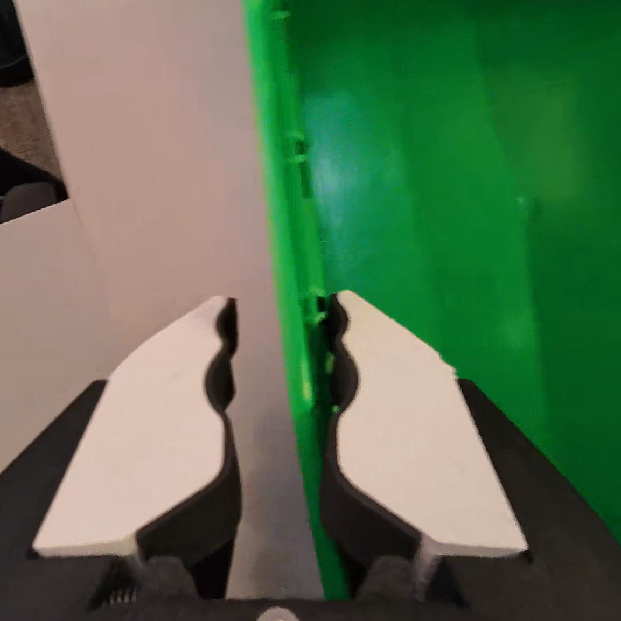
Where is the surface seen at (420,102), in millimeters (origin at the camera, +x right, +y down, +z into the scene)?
(48, -92, 204)

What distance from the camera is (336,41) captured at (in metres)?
0.207

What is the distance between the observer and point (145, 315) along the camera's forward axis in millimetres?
197

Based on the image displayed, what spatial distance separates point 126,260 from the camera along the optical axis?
7.94 inches

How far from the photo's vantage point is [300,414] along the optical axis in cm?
10.1

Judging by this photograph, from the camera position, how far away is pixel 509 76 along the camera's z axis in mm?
205

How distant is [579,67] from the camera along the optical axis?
20.5 centimetres

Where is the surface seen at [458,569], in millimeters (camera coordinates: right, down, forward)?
(20, 36, 58)

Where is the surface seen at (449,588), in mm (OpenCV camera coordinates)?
(19, 38, 58)

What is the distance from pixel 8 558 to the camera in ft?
0.181

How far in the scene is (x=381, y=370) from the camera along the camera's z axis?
95 mm

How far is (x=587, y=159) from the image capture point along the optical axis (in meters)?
0.199
